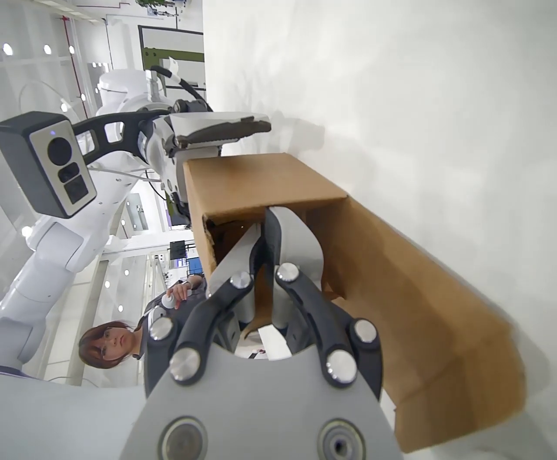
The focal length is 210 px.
- depth of point x=118, y=418
Use a full sentence.
- The depth at point x=118, y=418 is 0.312 m.
- What's the straight distance from point x=118, y=418 over to point x=308, y=290? Use a full sentence.
- Taking depth into account, point x=118, y=418 and point x=308, y=290 are 0.485 m apart.
- From the camera, how far is point x=107, y=365? Use a full sentence.
- Point x=107, y=365 is at a depth of 0.789 m.
